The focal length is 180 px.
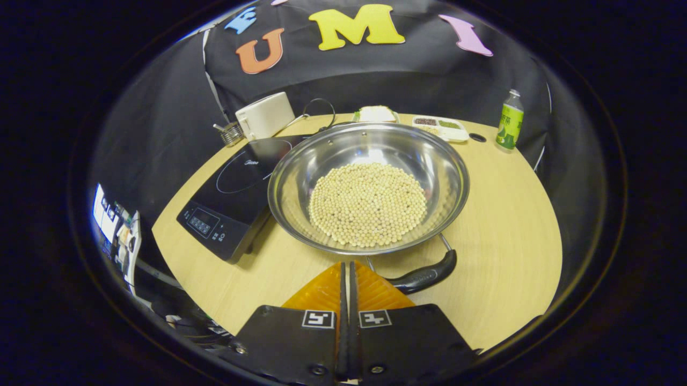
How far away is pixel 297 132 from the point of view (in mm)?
550

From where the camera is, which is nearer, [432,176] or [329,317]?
[329,317]

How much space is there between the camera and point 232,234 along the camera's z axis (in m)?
0.21

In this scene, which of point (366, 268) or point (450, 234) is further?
point (450, 234)

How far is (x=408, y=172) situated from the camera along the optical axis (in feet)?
0.92

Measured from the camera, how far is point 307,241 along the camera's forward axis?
0.543ft

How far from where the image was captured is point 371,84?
55.4cm

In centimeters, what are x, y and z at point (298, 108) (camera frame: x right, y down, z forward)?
(-22.2, -48.6, 70.5)

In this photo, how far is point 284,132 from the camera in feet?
1.92

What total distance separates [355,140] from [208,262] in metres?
0.40

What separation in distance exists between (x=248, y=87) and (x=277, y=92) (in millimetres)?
204

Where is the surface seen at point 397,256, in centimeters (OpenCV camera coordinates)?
(6.8, 8.5, 19.9)

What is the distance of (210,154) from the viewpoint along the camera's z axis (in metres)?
0.87

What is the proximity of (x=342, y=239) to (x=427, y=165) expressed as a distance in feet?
0.62

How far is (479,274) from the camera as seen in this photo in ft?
0.49

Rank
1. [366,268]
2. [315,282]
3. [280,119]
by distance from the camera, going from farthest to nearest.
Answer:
[280,119] > [366,268] > [315,282]

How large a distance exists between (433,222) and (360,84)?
673 mm

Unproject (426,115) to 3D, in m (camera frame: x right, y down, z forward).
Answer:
(0.349, -0.393, 0.594)

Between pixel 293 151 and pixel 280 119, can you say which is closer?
pixel 293 151

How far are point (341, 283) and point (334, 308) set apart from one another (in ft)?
0.10

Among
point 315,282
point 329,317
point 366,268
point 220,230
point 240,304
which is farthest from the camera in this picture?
point 220,230

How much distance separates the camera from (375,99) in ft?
1.99

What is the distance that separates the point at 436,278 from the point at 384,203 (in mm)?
149
